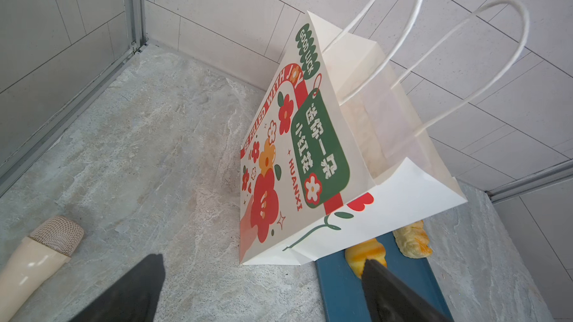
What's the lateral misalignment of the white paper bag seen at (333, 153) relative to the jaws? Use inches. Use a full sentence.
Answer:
The lateral move that lines the hand up with the white paper bag seen at (333, 153) is 2.1 inches to the right.
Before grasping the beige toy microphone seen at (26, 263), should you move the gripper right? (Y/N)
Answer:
N.
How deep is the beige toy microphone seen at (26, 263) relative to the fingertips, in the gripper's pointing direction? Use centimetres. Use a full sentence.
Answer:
In the pointing direction, the distance still to close between the jaws and the beige toy microphone seen at (26, 263) is 8.5 centimetres.
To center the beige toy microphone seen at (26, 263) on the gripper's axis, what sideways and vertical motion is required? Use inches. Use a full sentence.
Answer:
Aligning the claw with the beige toy microphone seen at (26, 263) in gripper coordinates takes 9.4 inches to the left and 4.5 inches down.
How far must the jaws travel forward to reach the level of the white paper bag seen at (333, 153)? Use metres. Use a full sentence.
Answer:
The approach depth from the fingertips to the white paper bag seen at (333, 153) is about 0.076 metres.
